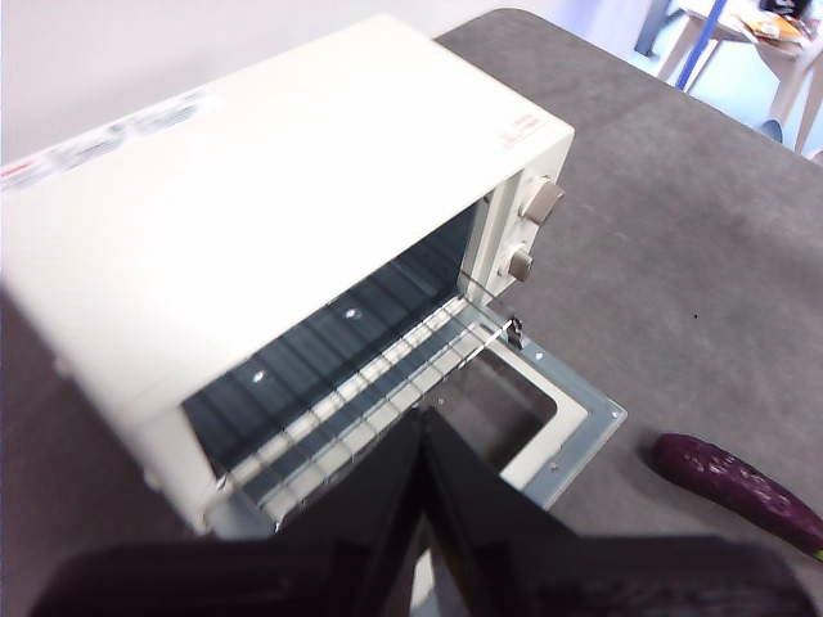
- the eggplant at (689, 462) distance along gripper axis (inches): 11.6
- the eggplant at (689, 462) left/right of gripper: right
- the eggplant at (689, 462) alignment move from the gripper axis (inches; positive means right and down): [8.5, 8.3]
